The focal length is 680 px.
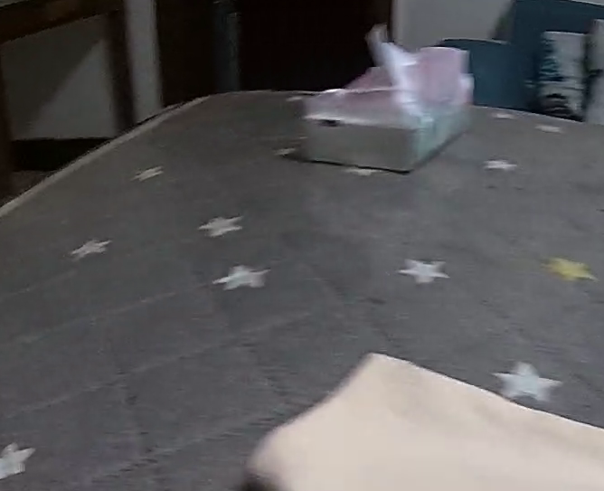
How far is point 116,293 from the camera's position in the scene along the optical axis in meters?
0.331

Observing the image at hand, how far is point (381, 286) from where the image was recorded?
0.320m

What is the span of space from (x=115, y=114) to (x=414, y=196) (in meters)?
2.337

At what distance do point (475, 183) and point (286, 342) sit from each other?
0.222m

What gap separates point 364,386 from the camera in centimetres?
22.3

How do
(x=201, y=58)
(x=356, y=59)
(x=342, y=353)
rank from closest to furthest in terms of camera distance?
(x=342, y=353)
(x=356, y=59)
(x=201, y=58)

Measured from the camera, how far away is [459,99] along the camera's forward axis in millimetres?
506

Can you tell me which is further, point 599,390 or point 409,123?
point 409,123

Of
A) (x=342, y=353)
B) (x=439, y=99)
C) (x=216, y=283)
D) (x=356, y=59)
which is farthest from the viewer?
(x=356, y=59)

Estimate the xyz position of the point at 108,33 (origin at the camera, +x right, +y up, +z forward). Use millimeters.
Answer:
(-743, 816, 2392)

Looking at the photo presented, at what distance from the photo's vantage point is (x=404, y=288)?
317mm

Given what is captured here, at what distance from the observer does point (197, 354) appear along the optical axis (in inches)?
10.89

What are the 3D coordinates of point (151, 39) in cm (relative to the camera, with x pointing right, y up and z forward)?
(-57.2, 77.8, 239.0)

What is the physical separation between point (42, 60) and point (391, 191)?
2.518 metres

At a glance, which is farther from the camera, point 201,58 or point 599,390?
point 201,58

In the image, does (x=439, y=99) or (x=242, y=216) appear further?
(x=439, y=99)

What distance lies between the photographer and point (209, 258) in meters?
0.356

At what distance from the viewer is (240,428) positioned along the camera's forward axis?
0.232 metres

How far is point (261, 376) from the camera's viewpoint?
0.260 meters

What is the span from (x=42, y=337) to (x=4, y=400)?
4.6cm

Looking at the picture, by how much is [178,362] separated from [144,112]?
238.8 cm

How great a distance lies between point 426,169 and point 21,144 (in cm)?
269.7

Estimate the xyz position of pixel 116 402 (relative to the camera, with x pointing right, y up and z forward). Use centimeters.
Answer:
(-7.3, -5.8, 25.0)
